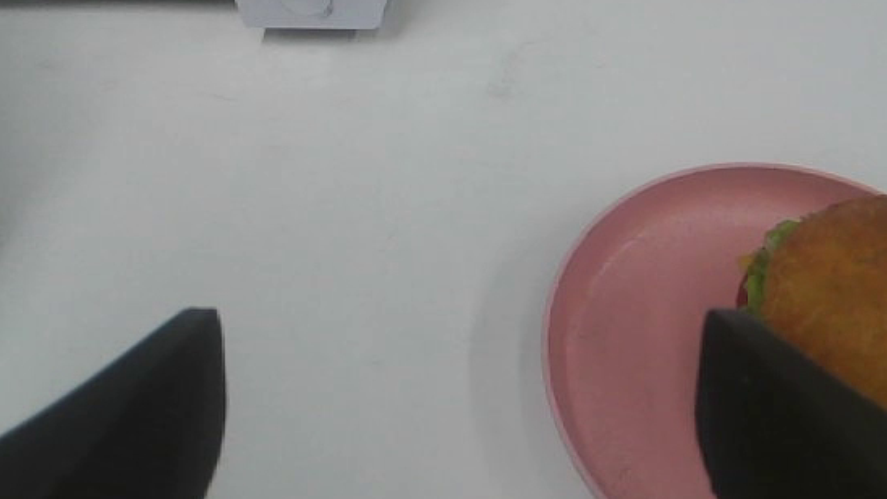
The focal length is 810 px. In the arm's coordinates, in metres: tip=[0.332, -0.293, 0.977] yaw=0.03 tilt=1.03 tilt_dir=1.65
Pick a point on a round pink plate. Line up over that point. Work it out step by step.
Round pink plate: pixel (649, 332)
Going straight down, the gripper lands: below the picture
Error right in the picture ≈ 0.075 m
Error up in the picture ≈ 0.115 m
Picture right, in the arm's axes = (cos(yaw), sin(yaw)) = (cos(0.03), sin(0.03)) = (1.000, 0.030)
Picture up, in the arm's axes = (-sin(yaw), cos(yaw)) = (-0.030, 1.000)
Move = error right × picture right + error up × picture up = 0.075 × (1.000, 0.030) + 0.115 × (-0.030, 1.000) = (0.072, 0.117) m
New position = tip + move = (0.332, -0.293) + (0.072, 0.117) = (0.404, -0.176) m
Distance to move = √(0.072² + 0.117²) = 0.137 m
Lined up already (within 0.02 m)? 0.137 ≥ 0.02, so no
